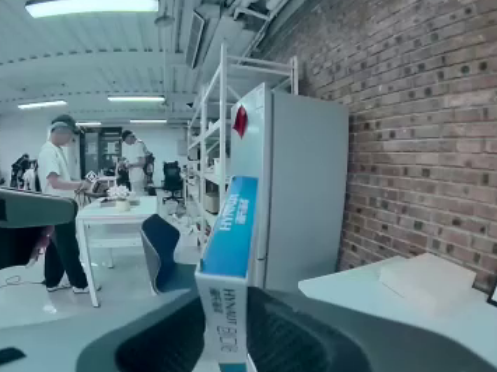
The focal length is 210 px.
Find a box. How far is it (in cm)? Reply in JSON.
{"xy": [223, 270], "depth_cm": 8.8}
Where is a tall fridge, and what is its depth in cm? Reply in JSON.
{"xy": [289, 140], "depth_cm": 95.7}
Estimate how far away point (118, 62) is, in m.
2.733
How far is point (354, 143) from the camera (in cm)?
108.9
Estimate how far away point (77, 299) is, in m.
1.453
